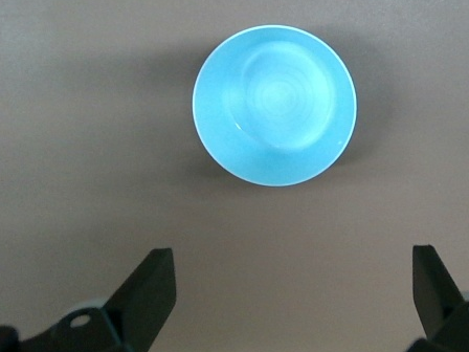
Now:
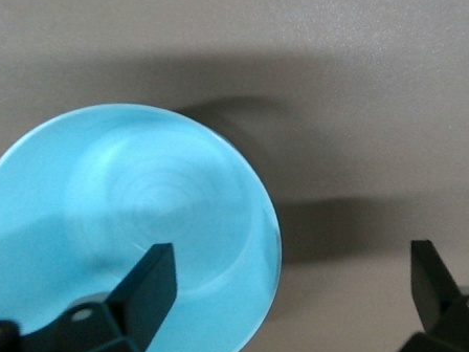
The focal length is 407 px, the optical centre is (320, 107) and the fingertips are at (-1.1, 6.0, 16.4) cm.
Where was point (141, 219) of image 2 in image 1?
[266, 102]
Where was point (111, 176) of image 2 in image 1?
[248, 76]
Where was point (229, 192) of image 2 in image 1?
[319, 84]
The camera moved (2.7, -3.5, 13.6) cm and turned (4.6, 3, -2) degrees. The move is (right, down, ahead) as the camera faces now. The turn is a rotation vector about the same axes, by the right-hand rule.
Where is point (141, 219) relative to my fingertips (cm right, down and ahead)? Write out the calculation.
In image 1: (266, 102)
Lens distortion: small
Corrected for the turn = (266, 102) rotated by (-4.6, -3, 2) degrees = (244, 133)
Shift in x = 244 - 141 = 103 px
Pixels from centre = 244 - 320 = -76 px
Depth = (focal length · move right - pixels from centre · move ahead) / shift = (407 · 2.7 - (-76) · 13.6) / 103 = (1098.9 - (-1033.6)) / 103 = 2132.5 / 103 = 20.7 cm
Right of the camera = (x - centre x) · depth / focal length = (141 - 320) · 20.7 / 407 = -9.1 cm
Down from the camera = (y - centre y) · depth / focal length = (219 - 107) · 20.7 / 407 = 5.7 cm
From the fingertips = (right, down, depth) - fingertips = (-9.1, 5.7, 20.7) - (-1.1, 6.0, 16.4) = (-8.0, -0.3, 4.3) cm
If I closed now, would that point be between the fingertips? no
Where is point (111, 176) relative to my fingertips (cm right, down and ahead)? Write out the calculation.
In image 1: (248, 76)
Lens distortion: small
Corrected for the turn = (248, 76) rotated by (-4.6, -3, 2) degrees = (227, 106)
Shift in x = 227 - 111 = 116 px
Pixels from centre = 227 - 320 = -93 px
Depth = (focal length · move right - pixels from centre · move ahead) / shift = (407 · 2.7 - (-93) · 13.6) / 116 = (1098.9 - (-1264.8)) / 116 = 2363.7 / 116 = 20.4 cm
Right of the camera ≈ -10.7 cm
Down from the camera ≈ 3.5 cm
From the fingertips = (right, down, depth) - fingertips = (-10.7, 3.5, 20.4) - (-1.1, 6.0, 16.4) = (-9.6, -2.5, 4.0) cm
If I closed now, would that point be between the fingertips? no
